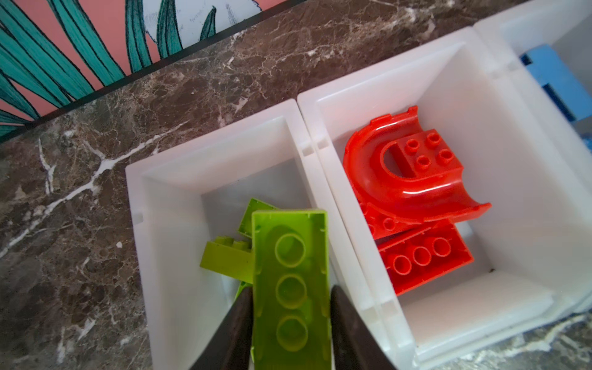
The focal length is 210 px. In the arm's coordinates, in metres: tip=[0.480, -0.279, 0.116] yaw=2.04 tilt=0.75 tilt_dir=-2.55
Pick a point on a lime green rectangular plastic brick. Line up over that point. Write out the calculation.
Lime green rectangular plastic brick: pixel (288, 244)
Spot straight below the gripper: (288, 298)
Offset right in the picture ≈ 0.002 m
Offset up in the picture ≈ 0.021 m
Picture right, in the arm's axes = (cos(yaw), sin(yaw)) = (cos(2.04), sin(2.04)) = (-0.452, 0.892)
Picture up, in the arm's axes = (-sin(yaw), cos(yaw)) = (-0.892, -0.452)
Move = offset right × picture right + offset up × picture up = 0.002 × (-0.452, 0.892) + 0.021 × (-0.892, -0.452) = (-0.020, -0.008) m
Goal = tip + move = (0.480, -0.279) + (-0.020, -0.008) = (0.460, -0.287) m
Length of the move = √((-0.020)² + (-0.008)²) = 0.022 m
Already lined up (within 0.02 m)? 0.022 ≥ 0.02, so no
